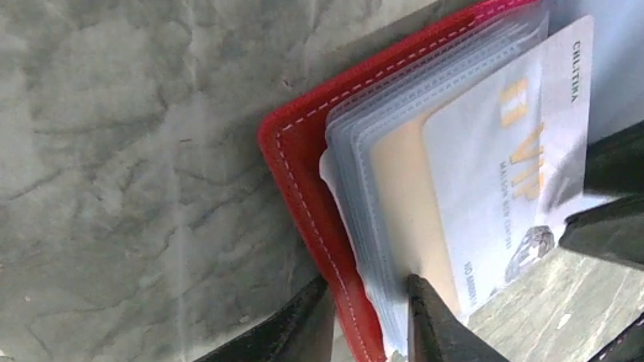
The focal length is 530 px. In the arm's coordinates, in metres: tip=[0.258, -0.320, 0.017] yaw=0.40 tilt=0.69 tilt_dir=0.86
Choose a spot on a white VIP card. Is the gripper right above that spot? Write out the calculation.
White VIP card: at (505, 137)
Going straight down, the gripper lands at: (368, 286)
Offset right in the image ≈ 0.036 m
Offset up in the image ≈ 0.040 m
Image right, in the arm's axes = (cos(yaw), sin(yaw)) = (cos(0.40), sin(0.40)) = (0.921, 0.389)
Image up, in the arm's axes = (-sin(yaw), cos(yaw)) = (-0.389, 0.921)
Move = offset right · image right + offset up · image up = 0.036 · (0.921, 0.389) + 0.040 · (-0.389, 0.921) = (0.018, 0.051) m
New position = tip + move = (0.258, -0.320) + (0.018, 0.051) = (0.276, -0.269) m
Distance to move = √(0.018² + 0.051²) = 0.054 m
Lined up (within 0.02 m)? 0.054 ≥ 0.02, so no
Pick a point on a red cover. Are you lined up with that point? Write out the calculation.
Red cover: at (292, 134)
Going straight down, the gripper lands at: (368, 286)
Offset right in the image ≈ -0.017 m
Offset up in the image ≈ 0.050 m
Image right, in the arm's axes = (cos(yaw), sin(yaw)) = (cos(0.40), sin(0.40)) = (0.921, 0.389)
Image up, in the arm's axes = (-sin(yaw), cos(yaw)) = (-0.389, 0.921)
Move = offset right · image right + offset up · image up = -0.017 · (0.921, 0.389) + 0.050 · (-0.389, 0.921) = (-0.035, 0.039) m
New position = tip + move = (0.258, -0.320) + (-0.035, 0.039) = (0.223, -0.281) m
Distance to move = √((-0.035)² + 0.039²) = 0.052 m
Lined up (within 0.02 m)? 0.052 ≥ 0.02, so no
